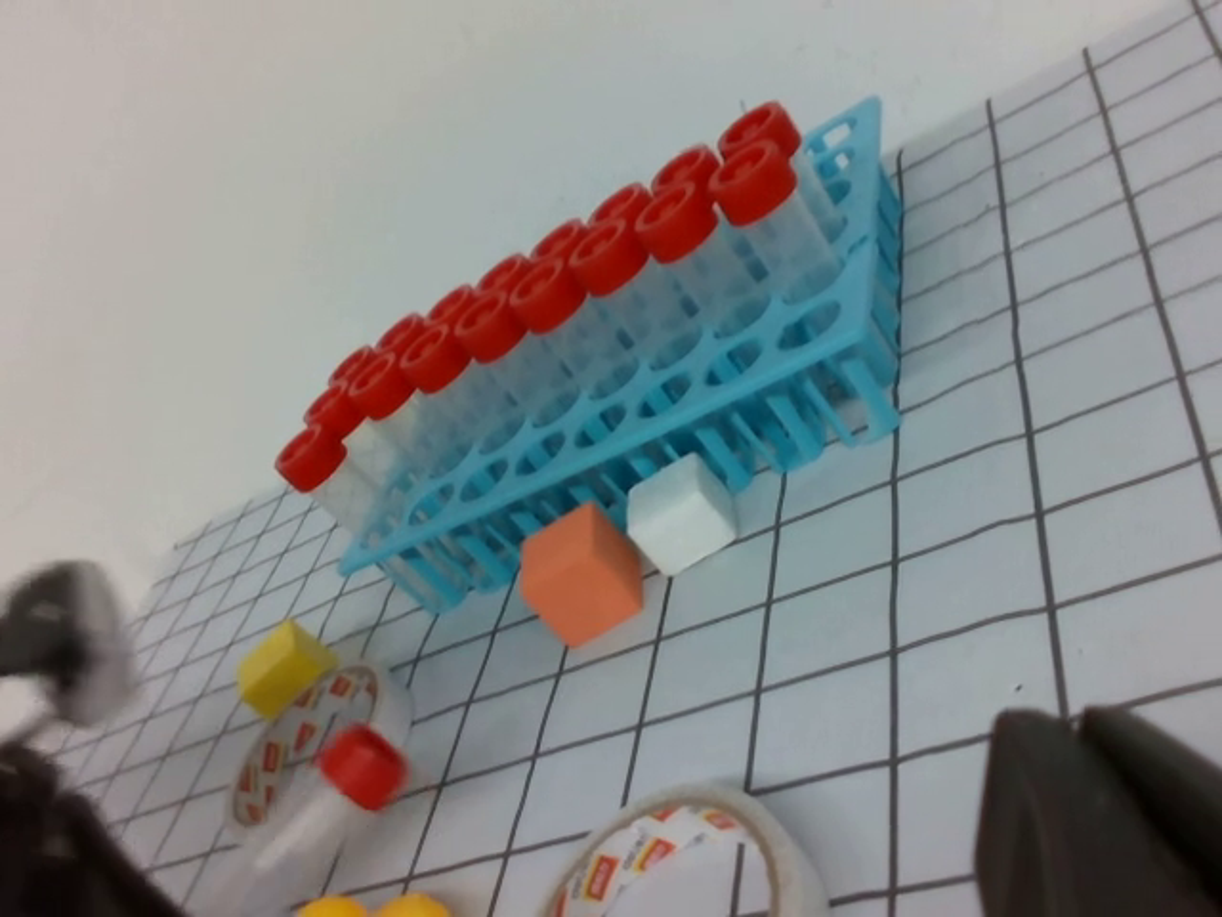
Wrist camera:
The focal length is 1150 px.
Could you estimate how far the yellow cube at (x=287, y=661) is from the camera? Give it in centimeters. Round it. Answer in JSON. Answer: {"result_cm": 51}
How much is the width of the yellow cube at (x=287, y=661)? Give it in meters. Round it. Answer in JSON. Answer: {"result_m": 0.04}
